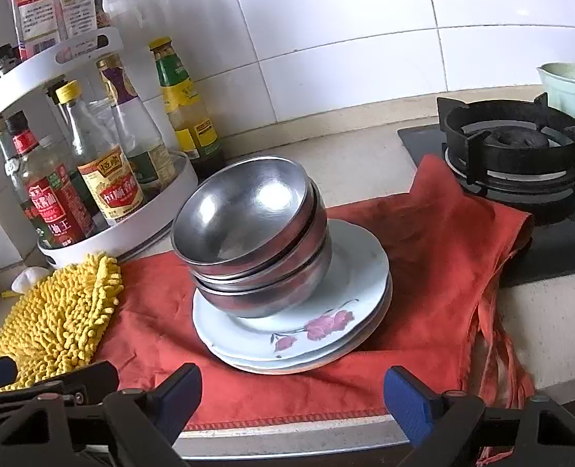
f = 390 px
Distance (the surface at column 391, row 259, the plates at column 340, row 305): 4 inches
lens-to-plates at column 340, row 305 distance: 11 inches
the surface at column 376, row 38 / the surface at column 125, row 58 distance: 18 inches
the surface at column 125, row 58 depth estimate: 25 inches
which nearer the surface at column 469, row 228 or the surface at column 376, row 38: the surface at column 469, row 228
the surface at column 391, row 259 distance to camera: 14 inches
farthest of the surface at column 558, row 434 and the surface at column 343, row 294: the surface at column 343, row 294
